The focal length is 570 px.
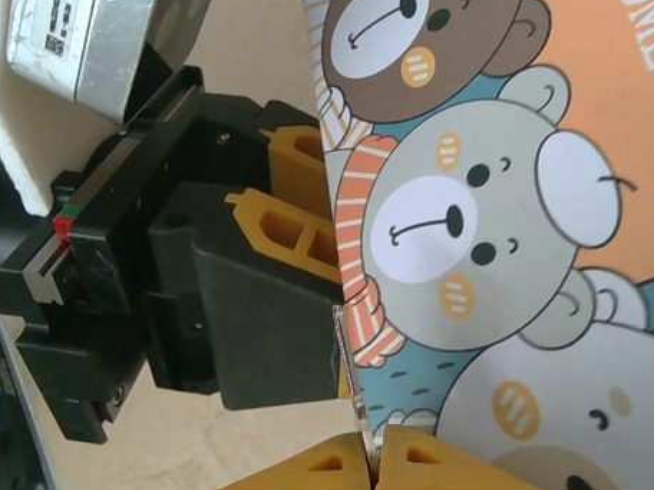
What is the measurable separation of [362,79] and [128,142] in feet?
0.206

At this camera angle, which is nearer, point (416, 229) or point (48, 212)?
point (416, 229)

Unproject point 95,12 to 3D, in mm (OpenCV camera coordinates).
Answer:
(-38, -39, 98)

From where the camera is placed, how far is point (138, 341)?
0.145 metres

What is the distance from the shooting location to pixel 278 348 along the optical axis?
0.440 ft

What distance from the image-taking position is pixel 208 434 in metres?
0.259

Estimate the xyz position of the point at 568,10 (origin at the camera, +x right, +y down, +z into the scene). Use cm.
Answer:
(3.9, -3.8, 8.9)

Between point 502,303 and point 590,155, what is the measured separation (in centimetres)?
2.6

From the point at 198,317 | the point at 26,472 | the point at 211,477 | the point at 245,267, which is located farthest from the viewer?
the point at 26,472

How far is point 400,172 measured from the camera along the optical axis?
107 millimetres

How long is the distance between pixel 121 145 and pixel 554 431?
0.117m

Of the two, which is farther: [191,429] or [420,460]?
[191,429]

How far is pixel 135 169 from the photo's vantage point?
0.136 m

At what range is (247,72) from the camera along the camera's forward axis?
28.7 centimetres

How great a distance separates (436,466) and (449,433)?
0.014 m

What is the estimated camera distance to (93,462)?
0.333 meters

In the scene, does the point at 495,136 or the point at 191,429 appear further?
the point at 191,429

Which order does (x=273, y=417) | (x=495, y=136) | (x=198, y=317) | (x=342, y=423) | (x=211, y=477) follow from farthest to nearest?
(x=211, y=477) → (x=273, y=417) → (x=342, y=423) → (x=198, y=317) → (x=495, y=136)

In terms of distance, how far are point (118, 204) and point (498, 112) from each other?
81 millimetres

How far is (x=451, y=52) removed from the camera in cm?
10.4

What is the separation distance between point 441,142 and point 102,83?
6.2 centimetres

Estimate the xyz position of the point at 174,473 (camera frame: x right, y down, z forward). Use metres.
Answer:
(-0.073, 0.109, 0.273)

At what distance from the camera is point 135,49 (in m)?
0.101
